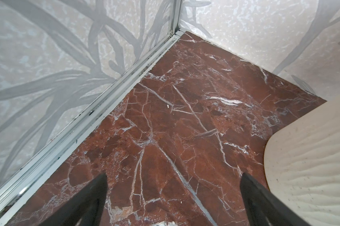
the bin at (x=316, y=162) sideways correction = right: 20 cm
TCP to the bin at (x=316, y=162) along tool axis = 7 cm
